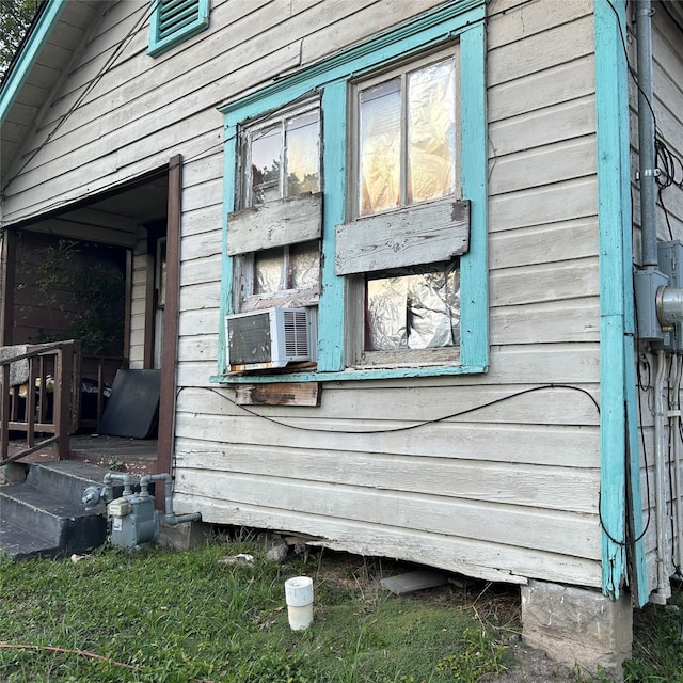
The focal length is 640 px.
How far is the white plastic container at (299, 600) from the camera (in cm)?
314.5
